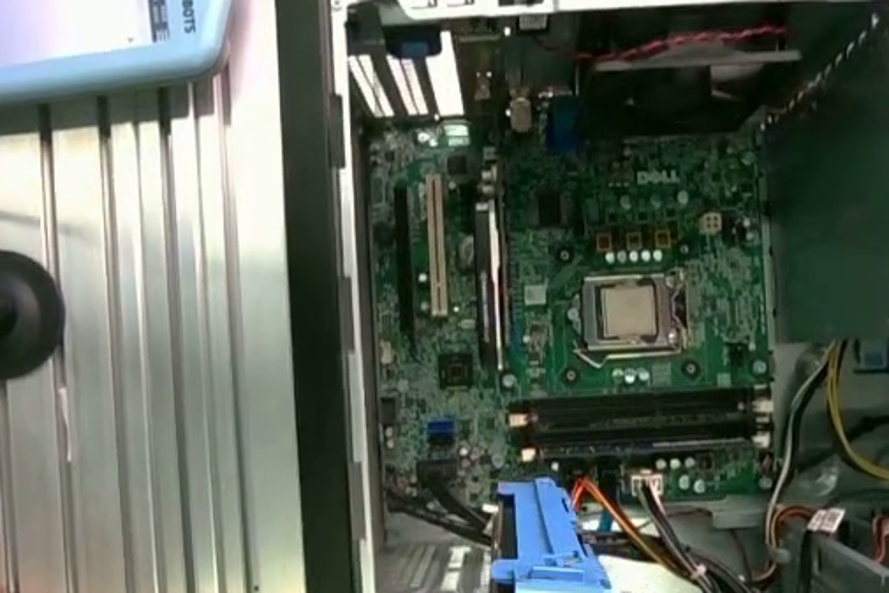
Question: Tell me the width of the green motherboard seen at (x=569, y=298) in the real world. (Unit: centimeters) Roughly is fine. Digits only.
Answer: 24

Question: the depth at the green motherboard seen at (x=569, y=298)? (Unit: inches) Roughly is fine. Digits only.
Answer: 17

